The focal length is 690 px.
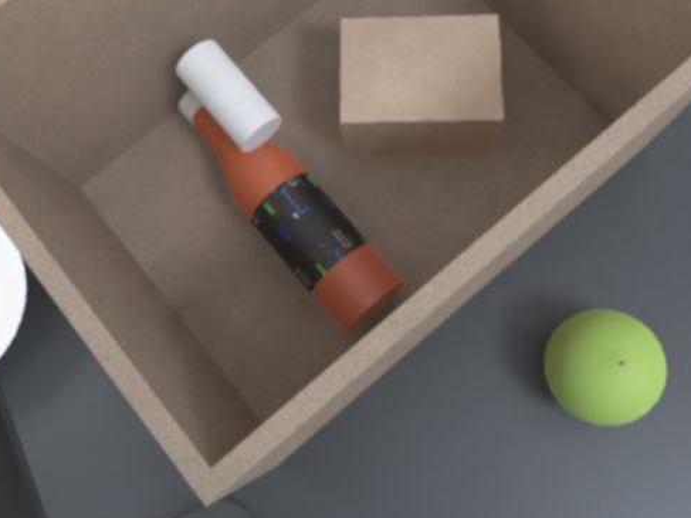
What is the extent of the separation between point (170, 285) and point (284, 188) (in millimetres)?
134

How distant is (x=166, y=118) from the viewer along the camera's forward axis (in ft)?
1.982

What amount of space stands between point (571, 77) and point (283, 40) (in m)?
0.251

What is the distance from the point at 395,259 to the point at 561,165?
0.525ft

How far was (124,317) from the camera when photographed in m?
0.400

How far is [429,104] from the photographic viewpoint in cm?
52.1

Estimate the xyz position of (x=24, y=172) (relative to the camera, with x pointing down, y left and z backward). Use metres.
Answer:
(-0.056, 0.207, -0.448)

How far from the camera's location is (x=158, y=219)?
23.12 inches

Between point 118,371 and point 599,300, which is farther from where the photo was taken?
point 599,300

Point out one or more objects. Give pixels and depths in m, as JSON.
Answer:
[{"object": "box", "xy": [420, 84], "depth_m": 0.525}, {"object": "cylinder", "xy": [227, 95], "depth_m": 0.506}, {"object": "bottle", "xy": [301, 224], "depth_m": 0.517}]

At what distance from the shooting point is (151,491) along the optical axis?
21.49 inches

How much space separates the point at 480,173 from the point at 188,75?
24.8 centimetres

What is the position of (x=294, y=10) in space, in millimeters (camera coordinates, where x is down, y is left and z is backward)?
(-219, 45, -606)

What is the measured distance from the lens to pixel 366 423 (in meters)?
0.547

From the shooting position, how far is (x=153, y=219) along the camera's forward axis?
1.927ft

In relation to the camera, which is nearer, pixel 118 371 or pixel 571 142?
pixel 118 371

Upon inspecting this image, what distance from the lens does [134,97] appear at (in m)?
0.547
